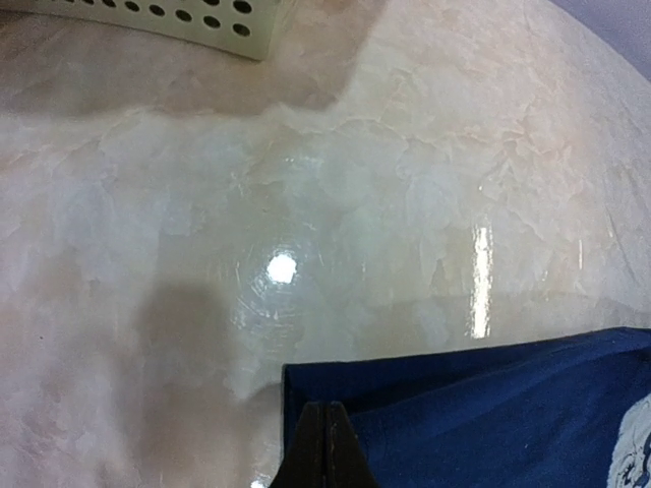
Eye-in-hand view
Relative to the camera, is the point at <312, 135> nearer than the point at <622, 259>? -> yes
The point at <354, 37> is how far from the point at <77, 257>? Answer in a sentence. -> The real-world distance between the point at <77, 257> and the point at <354, 37> is approximately 7 inches.
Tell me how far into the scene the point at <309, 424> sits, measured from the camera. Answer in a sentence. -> From the look of it, the point at <309, 424> is 3 inches from the camera.
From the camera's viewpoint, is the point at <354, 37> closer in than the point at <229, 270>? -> no
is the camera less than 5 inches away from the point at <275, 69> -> no
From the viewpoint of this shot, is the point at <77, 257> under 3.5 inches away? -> no
